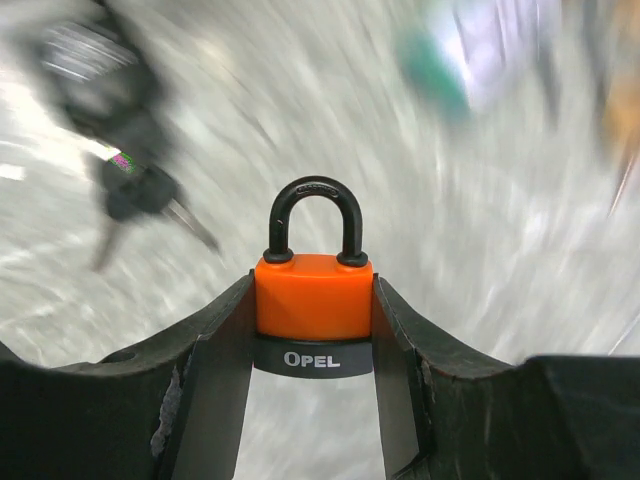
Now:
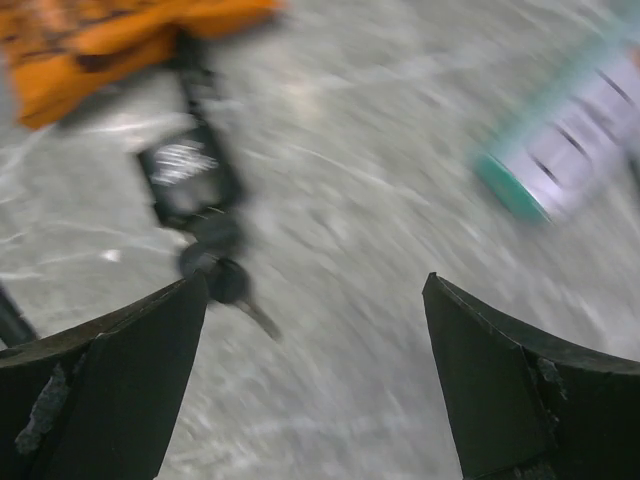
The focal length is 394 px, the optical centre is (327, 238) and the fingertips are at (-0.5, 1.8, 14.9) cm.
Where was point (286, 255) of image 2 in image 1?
[218, 161]
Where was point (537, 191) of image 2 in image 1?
[463, 75]
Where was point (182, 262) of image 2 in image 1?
[104, 176]
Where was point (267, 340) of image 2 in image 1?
[204, 252]
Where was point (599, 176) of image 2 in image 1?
[518, 62]
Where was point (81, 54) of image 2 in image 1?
out of view
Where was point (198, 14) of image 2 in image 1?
out of view
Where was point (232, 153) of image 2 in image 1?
[144, 43]
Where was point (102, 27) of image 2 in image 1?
out of view
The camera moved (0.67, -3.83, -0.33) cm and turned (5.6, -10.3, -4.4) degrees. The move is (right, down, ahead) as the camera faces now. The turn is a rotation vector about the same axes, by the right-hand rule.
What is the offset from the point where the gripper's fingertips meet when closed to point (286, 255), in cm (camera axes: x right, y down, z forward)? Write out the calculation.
Match in image 1: (218, 161)
Lens distortion: small
Corrected for the turn = (218, 161) rotated by (-5.6, 10.3, 4.4) degrees = (297, 197)
Disparity in y = 197 - 255 = -58 px
Pixels from centre = 197 - 238 = -41 px
Depth = (focal length * move down - pixels from centre * move ahead) / disparity = (394 * (-3.83) - (-41) * (-0.33)) / (-58) = (-1509.02 - 13.53) / (-58) = -1522.55 / (-58) = 26.3 cm
Right of the camera = (x - centre x) * depth / focal length = (286 - 327) * 26.3 / 394 = -2.7 cm
Down from the camera = (y - centre y) * depth / focal length = (255 - 238) * 26.3 / 394 = 1.1 cm
Offset = (right, down, depth) - fingertips = (-2.7, 1.1, 26.3) - (-0.5, 1.8, 14.9) = (-2.2, -0.7, 11.4) cm
Is that point where the fingertips would close? no
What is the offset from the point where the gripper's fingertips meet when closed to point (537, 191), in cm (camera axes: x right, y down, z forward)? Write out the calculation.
Match in image 1: (463, 75)
Lens distortion: small
Corrected for the turn = (463, 75) rotated by (-5.6, 10.3, 4.4) degrees = (554, 121)
Disparity in y = 121 - 191 = -70 px
Pixels from centre = 121 - 238 = -117 px
Depth = (focal length * move down - pixels from centre * move ahead) / disparity = (394 * (-3.83) - (-117) * (-0.33)) / (-70) = (-1509.02 - 38.61) / (-70) = -1547.63 / (-70) = 22.1 cm
Right of the camera = (x - centre x) * depth / focal length = (537 - 327) * 22.1 / 394 = 11.8 cm
Down from the camera = (y - centre y) * depth / focal length = (191 - 238) * 22.1 / 394 = -2.6 cm
Offset = (right, down, depth) - fingertips = (11.8, -2.6, 22.1) - (-0.5, 1.8, 14.9) = (12.3, -4.4, 7.2) cm
Is that point where the fingertips would close? no
